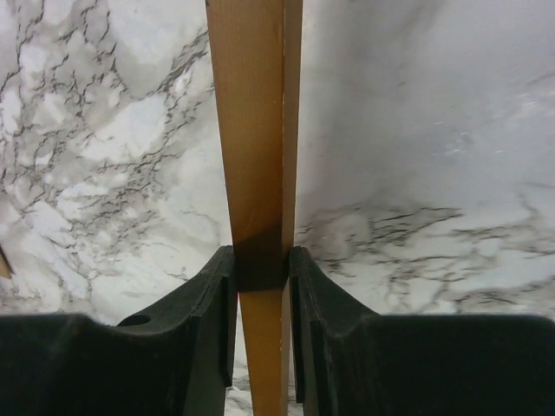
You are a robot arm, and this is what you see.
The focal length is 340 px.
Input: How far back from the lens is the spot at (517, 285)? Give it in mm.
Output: 151 mm
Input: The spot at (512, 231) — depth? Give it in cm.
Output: 14.0 cm
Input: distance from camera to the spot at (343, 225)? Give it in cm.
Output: 16.7 cm
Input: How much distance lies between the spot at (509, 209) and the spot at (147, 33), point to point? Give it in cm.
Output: 17.1 cm
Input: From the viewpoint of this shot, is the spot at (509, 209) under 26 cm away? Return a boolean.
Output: true
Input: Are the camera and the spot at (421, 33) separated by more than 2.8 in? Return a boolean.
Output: true
